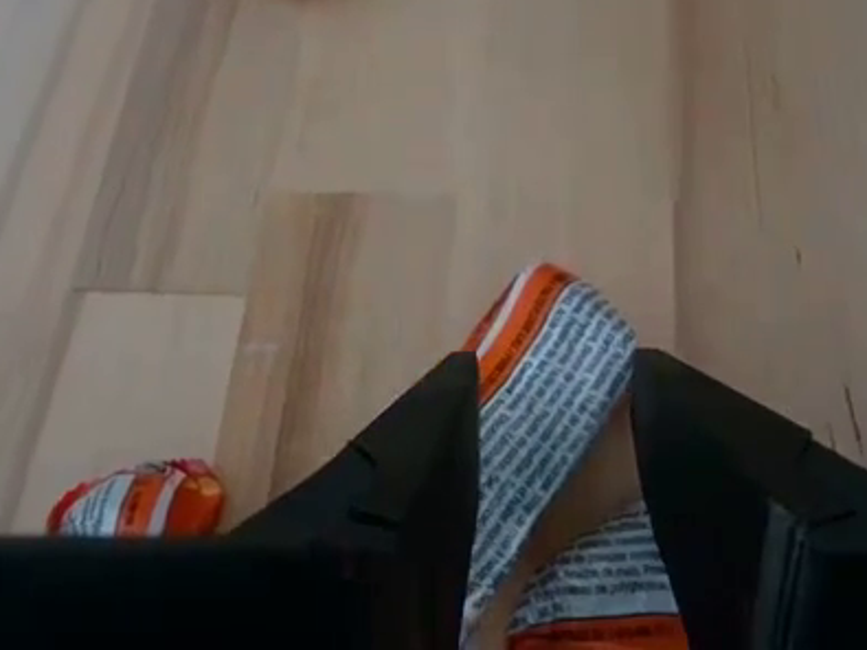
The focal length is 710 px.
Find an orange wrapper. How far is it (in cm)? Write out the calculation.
Position in the image: (152, 499)
Endpoints: (57, 501), (221, 496)
Apparent size = √((221 − 57)² + (501 − 496)²) = 164 px
True size ≈ 3.2 cm
Distance = focal length × true size ÷ apparent size = 710 × 3.2 ÷ 164 = 13.9 cm
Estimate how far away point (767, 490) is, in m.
0.06
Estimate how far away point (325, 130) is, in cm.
17.1
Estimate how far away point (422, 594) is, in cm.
6.5
